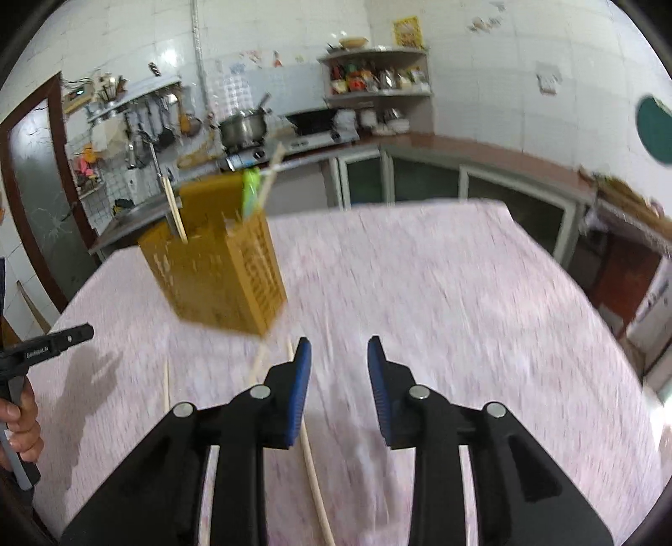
Input: From the camera's point of view, which is nearer: point (182,249) or point (243,82)?
Output: point (182,249)
Input: Measure point (407,305) to point (362,444), straight line. I need it in cm.
Output: 16.6
Input: How far from the camera would you say point (362,444) is, in cm?
Output: 17.5
Input: Checking: how far is point (346,142) from my camera right now, in cm?
Output: 126.6
Input: How far from point (276,296) is point (182,249), in cm?
Output: 12.5
Input: Give the depth of point (131,337) relative to the camera. I need it in cm.
Output: 29.0
Input: What's the camera's distance to point (407,305), in cm?
Output: 29.2
Input: how far point (131,337) from point (346,142)
I need it in cm.
Output: 132.0
